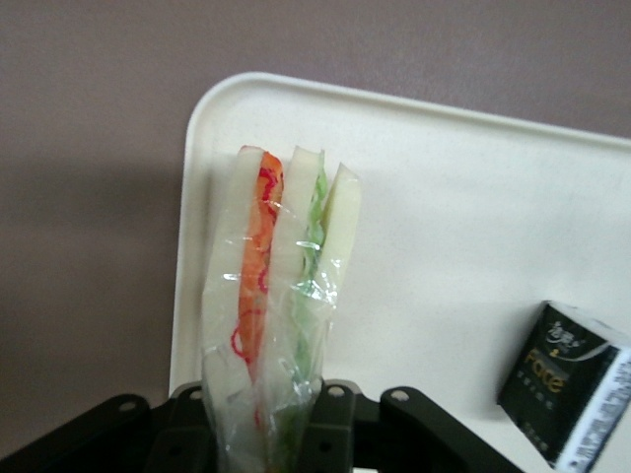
Prompt: Straight-line distance, the spot at pixel 590,390 to the tray at 473,226 (inches)? Leave out the unit.
Response: 3.7

Prompt: distance from camera to the tray at 473,226 (inches)? Leave out the unit.
Response: 8.4

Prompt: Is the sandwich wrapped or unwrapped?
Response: The sandwich is wrapped in clear plastic.

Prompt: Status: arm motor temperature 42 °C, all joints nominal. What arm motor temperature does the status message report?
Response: 42 °C

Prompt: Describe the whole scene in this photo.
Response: A pale tray with rounded corners rests on a brownish surface. A sandwich in clear plastic wrapping sits between the black fingers of a gripper at the bottom of the view. A small black-and-white packet lies on the tray at the right.

Prompt: What's the camera depth reading for the small black-and-white packet at 564,394 (inches)? Leave out the unit.
Response: 7.3

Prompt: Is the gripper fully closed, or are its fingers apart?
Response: Its fingers are apart, with a wrapped item between them.

Prompt: Which has the larger depth value, the spot at pixel 527,428 or the sandwich at 275,296?
Response: spot at pixel 527,428

